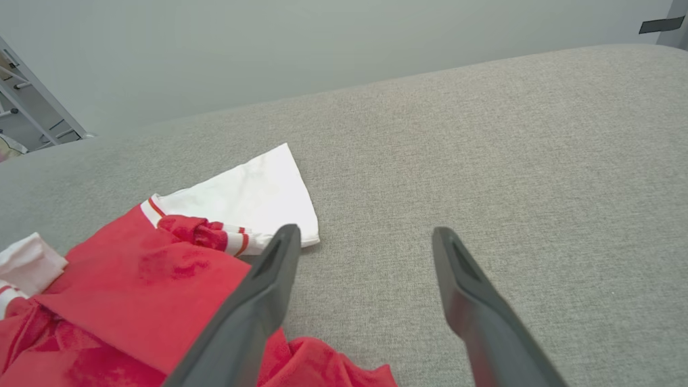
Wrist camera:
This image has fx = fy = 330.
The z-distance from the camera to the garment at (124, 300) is 161 millimetres.
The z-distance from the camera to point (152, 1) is 561 millimetres.
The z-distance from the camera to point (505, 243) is 208 millimetres.
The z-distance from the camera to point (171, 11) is 571 millimetres.
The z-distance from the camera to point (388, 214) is 243 millimetres.
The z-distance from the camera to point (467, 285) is 80 millimetres.
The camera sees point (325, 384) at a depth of 145 millimetres.
